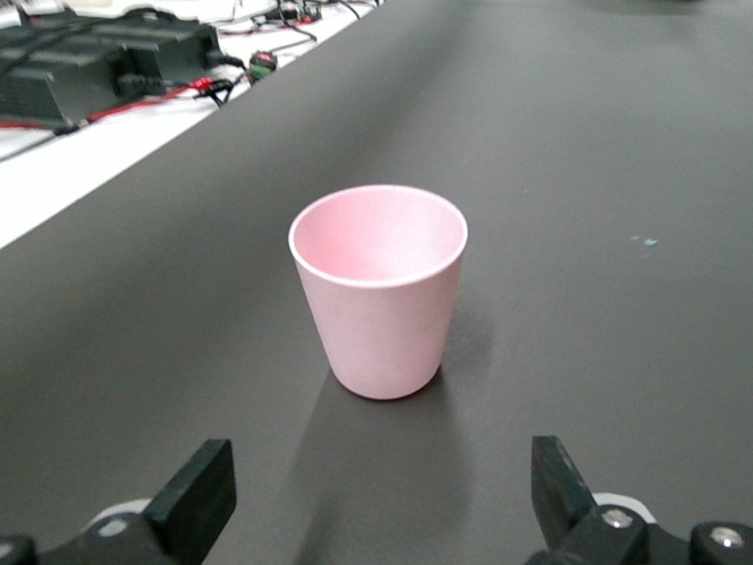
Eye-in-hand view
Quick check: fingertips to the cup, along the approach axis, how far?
That'd be 33 millimetres.
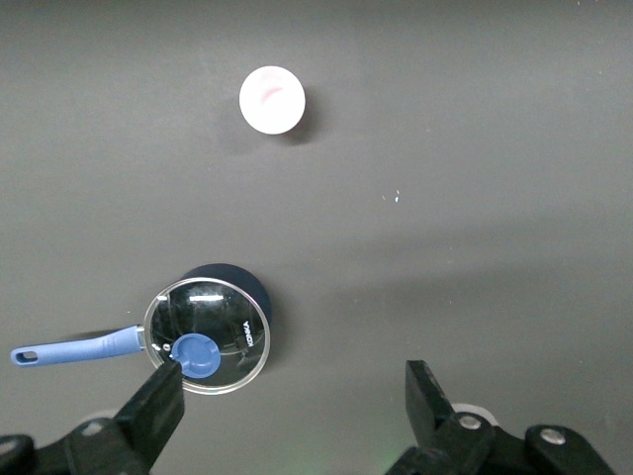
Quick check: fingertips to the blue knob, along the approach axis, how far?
That'd be 291 millimetres.
